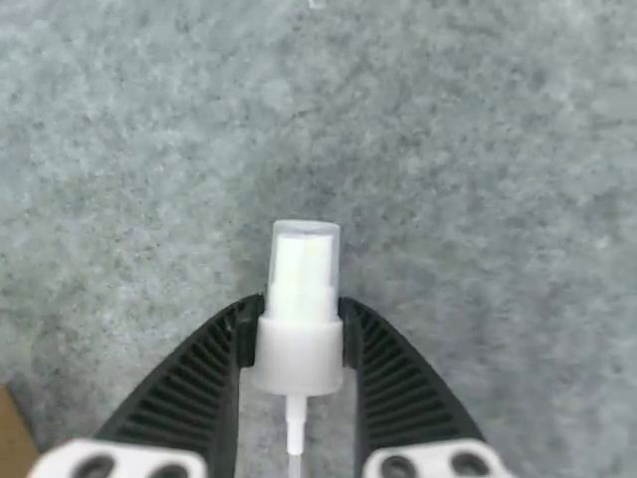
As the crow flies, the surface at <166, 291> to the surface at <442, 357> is 8 cm.
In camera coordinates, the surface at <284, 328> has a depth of 11 cm.
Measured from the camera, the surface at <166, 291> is 14 cm away.
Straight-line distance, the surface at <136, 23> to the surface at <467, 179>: 11 cm.
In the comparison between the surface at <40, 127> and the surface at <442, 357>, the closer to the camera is the surface at <442, 357>.
